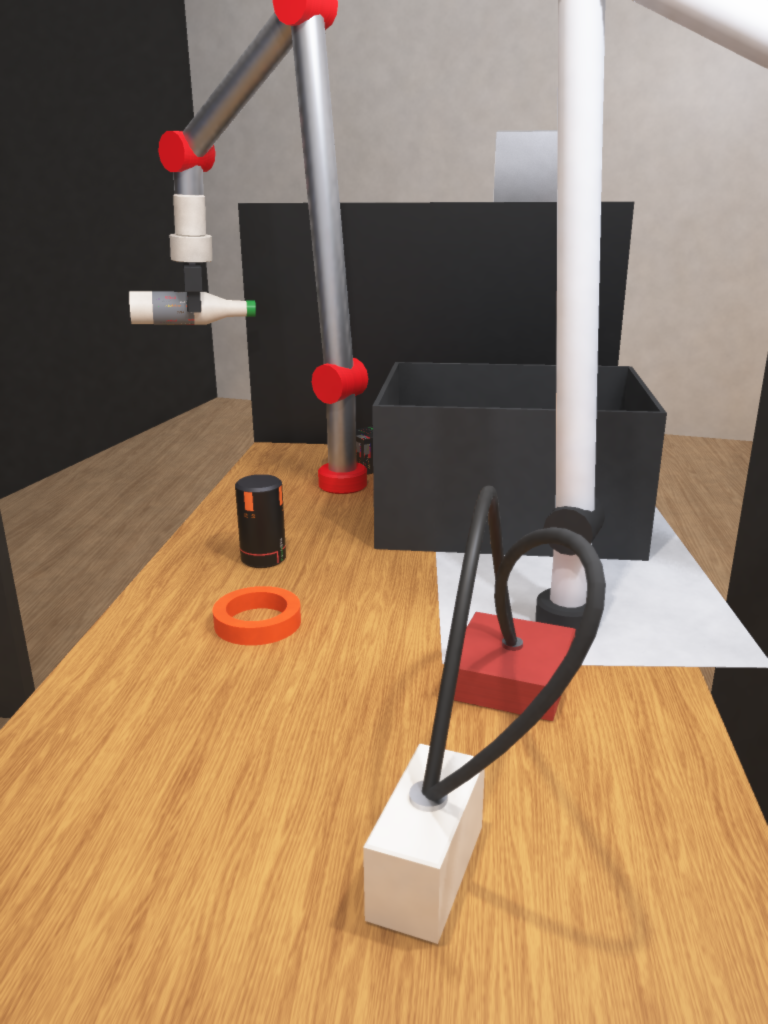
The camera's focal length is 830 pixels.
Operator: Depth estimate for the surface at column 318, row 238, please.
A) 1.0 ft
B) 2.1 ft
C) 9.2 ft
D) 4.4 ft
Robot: D
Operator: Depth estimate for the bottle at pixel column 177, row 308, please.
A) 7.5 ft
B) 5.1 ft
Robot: B
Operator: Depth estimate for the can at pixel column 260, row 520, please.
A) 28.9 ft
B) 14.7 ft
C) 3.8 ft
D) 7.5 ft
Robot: C
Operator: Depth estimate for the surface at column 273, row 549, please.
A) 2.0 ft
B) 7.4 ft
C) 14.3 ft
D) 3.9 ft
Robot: D
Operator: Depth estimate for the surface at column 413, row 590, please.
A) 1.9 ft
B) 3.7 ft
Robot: B
